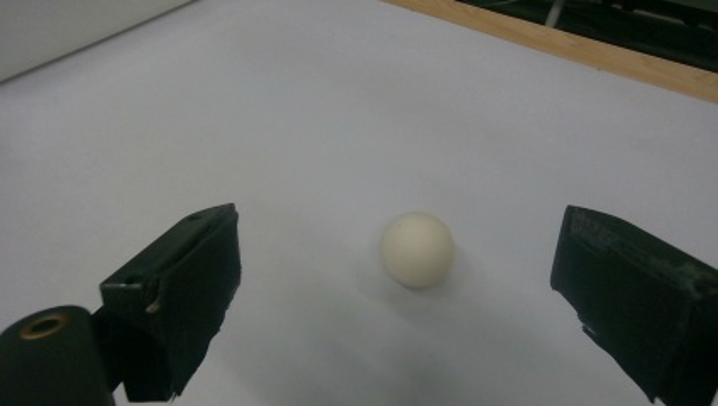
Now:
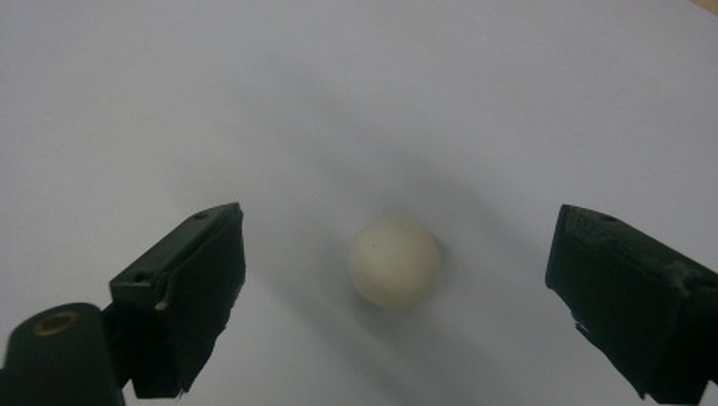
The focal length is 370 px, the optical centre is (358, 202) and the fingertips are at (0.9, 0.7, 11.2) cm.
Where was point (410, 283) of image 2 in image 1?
[427, 266]
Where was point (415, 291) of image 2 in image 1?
[431, 274]
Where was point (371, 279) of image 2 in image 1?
[394, 261]
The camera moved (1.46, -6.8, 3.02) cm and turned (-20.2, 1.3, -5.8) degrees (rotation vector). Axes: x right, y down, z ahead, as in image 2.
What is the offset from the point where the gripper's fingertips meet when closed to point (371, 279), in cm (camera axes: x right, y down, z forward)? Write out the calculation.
Match in image 1: (394, 261)
Lens distortion: small
With the camera's turn undone = (394, 261) rotated by (20.2, -1.3, 5.8) degrees = (386, 132)
Disparity in y = 132 - 279 = -147 px
Pixels from centre = 132 - 202 = -70 px
Depth = (focal length * move down - pixels from centre * move ahead) / disparity = (370 * (-6.8) - (-70) * 3.02) / (-147) = (-2516 - (-211.4)) / (-147) = -2304.6 / (-147) = 15.7 cm
Right of the camera = (x - centre x) * depth / focal length = (371 - 358) * 15.7 / 370 = 0.6 cm
Down from the camera = (y - centre y) * depth / focal length = (279 - 202) * 15.7 / 370 = 3.3 cm
Offset = (right, down, depth) - fingertips = (0.6, 3.3, 15.7) - (0.9, 0.7, 11.2) = (-0.3, 2.6, 4.5) cm
Between the fingers? no
